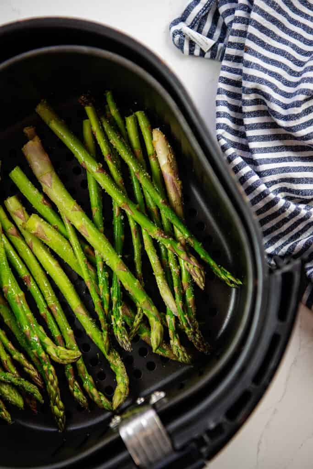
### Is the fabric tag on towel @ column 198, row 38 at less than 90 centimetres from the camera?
yep

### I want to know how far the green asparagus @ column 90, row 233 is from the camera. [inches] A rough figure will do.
Maybe 17 inches.

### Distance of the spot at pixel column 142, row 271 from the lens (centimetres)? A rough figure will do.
It's about 44 centimetres away.

